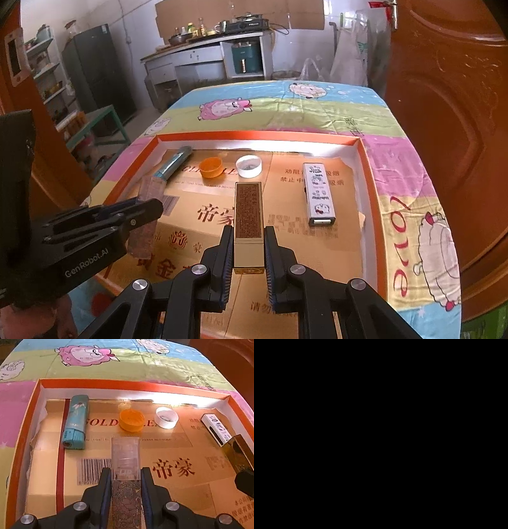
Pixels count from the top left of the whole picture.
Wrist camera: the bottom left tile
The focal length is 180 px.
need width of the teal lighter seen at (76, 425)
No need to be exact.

2 cm

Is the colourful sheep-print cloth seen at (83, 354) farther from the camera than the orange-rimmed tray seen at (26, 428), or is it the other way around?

the colourful sheep-print cloth

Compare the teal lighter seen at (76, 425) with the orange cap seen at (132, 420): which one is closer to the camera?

the teal lighter

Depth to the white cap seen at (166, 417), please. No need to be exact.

22 cm

